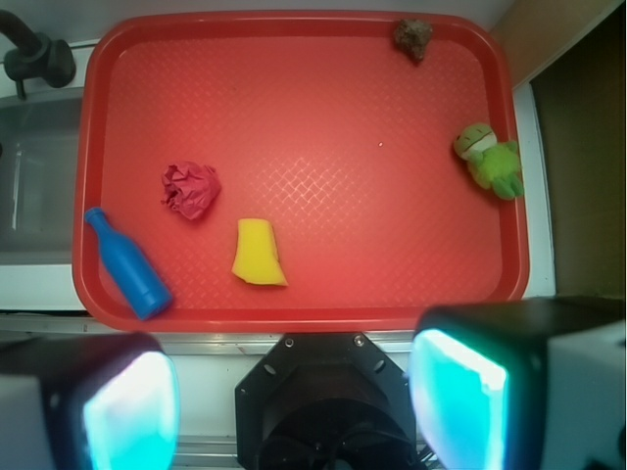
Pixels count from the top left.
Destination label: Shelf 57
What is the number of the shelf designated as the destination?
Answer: The designated destination is shelf 57.
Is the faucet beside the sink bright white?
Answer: No, it is dark grey.
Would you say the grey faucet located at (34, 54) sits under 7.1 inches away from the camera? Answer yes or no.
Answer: no
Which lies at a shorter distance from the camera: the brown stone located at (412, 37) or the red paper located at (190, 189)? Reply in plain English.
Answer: The red paper is the nearer one.
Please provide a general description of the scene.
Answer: A tray holding a handful of small, assorted items rests on a light-coloured surface next to a sink. Parts of a robotic gripper with glowing fingertips are visible along the lower edge of the view.
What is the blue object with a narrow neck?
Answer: It is a blue toy bottle.
